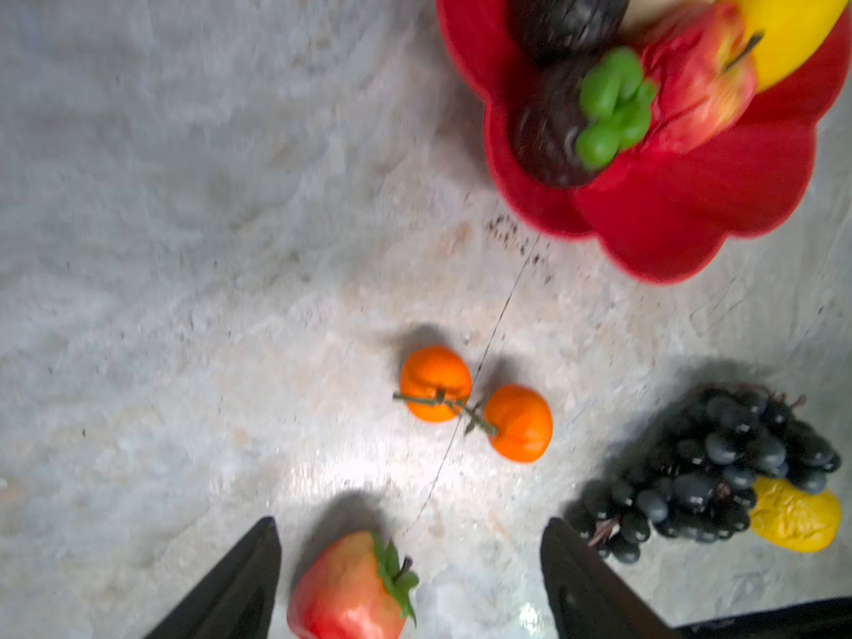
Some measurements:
Operator: Estimate the yellow lemon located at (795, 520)'s position minus the fingertip point, component-wise along the camera axes x right, y down, z forward, in inches.
Robot: (10.5, 2.8, 6.0)
